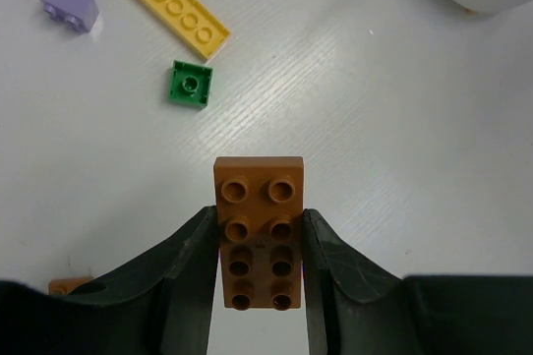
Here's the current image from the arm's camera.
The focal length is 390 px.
**Question:** In a mirror-image copy of this picture, where would the small green lego at (191, 78) be relative to the pale purple lego at (67, 2): right or left?
(a) right
(b) left
**Answer:** (b)

**Question:** Is the brown lego at (257, 189)'s center x pixel coordinate less than the pale purple lego at (67, 2)'s?
(a) no
(b) yes
**Answer:** (a)

**Question:** Suppose a lens blur is added that grows stronger with distance from the camera. Which of the brown lego at (257, 189) or the small green lego at (191, 78) would be more blurred?
(a) the brown lego
(b) the small green lego
**Answer:** (b)

